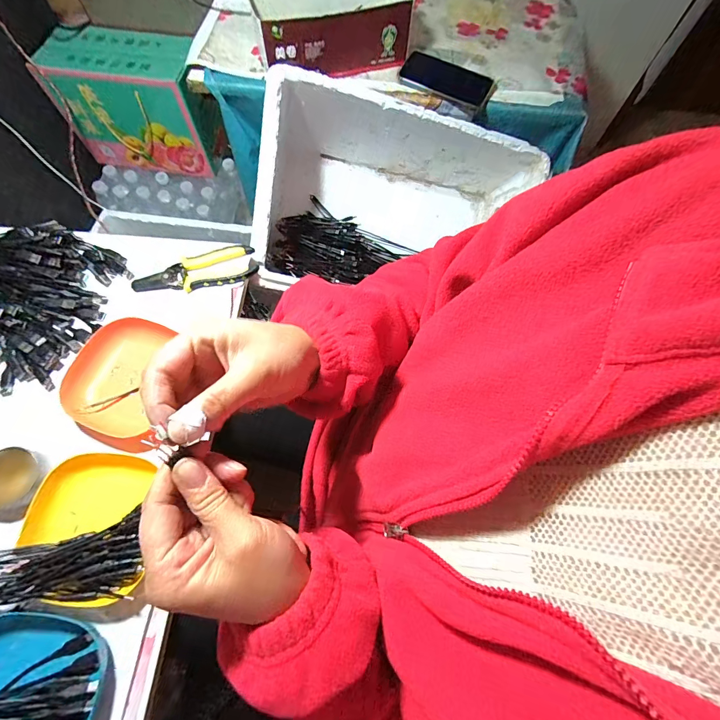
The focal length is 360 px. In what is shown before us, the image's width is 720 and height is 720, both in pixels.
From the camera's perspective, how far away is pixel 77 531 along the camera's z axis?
0.393m

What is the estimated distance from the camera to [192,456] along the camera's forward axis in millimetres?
214

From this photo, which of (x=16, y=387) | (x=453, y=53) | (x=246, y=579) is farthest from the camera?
(x=453, y=53)

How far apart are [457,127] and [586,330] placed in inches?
22.45

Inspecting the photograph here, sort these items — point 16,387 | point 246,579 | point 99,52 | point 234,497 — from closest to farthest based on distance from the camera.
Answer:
point 246,579 → point 234,497 → point 16,387 → point 99,52

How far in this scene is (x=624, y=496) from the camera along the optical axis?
0.579 ft

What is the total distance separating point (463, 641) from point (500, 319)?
191mm

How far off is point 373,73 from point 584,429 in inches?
28.88

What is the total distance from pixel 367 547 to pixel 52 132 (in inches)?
42.75

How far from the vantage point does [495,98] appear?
652mm

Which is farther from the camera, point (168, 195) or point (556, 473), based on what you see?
point (168, 195)

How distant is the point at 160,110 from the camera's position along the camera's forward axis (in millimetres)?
812

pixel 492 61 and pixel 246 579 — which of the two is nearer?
pixel 246 579

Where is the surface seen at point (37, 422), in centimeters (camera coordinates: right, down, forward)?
(-39.5, 7.7, 44.5)

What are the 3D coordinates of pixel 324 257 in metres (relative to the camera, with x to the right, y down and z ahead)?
(-0.066, -0.189, 0.670)

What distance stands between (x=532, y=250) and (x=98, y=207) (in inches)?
41.72

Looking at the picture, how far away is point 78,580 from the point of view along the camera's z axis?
1.160ft

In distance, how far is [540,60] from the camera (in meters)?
0.688

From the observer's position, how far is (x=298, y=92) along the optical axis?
57.6 cm

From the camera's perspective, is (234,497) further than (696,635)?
Yes

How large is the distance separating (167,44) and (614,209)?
0.996 meters

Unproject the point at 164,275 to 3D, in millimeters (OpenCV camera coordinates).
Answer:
(-272, -117, 504)

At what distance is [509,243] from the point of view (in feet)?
0.790
